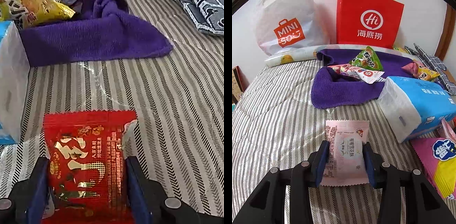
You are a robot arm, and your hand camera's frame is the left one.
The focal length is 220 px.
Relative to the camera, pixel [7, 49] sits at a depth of 13 cm.
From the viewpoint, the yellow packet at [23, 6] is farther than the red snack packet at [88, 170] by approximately 5 cm.
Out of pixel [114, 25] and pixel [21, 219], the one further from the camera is pixel [114, 25].
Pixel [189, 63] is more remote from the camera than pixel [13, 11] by 4 cm.
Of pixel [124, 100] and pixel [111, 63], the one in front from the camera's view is pixel [124, 100].
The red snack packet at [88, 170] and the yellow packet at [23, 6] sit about 14 cm from each other.
